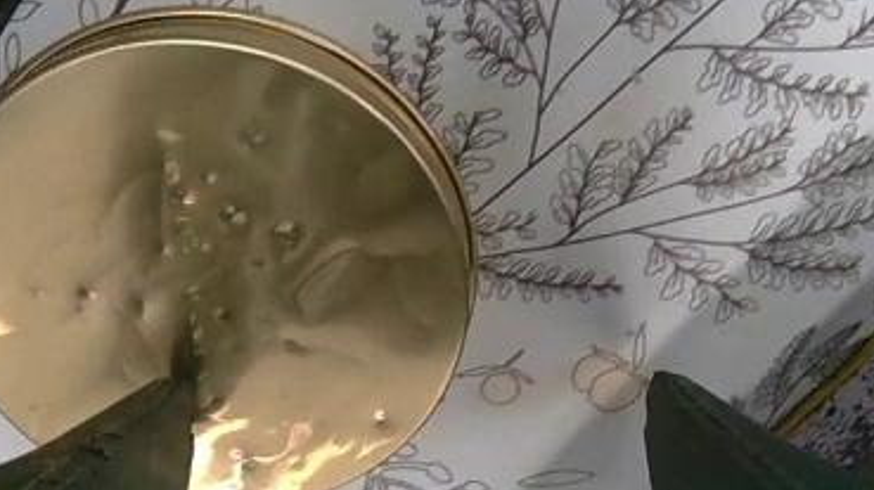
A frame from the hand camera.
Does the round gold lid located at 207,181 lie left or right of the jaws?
Left, I think.

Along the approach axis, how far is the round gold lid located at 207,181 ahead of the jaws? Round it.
0.01 meters more.

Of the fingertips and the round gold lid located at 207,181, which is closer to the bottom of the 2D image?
The fingertips are nearer the bottom of the 2D image than the round gold lid located at 207,181.

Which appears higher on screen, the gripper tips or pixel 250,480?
The gripper tips are higher in the image.

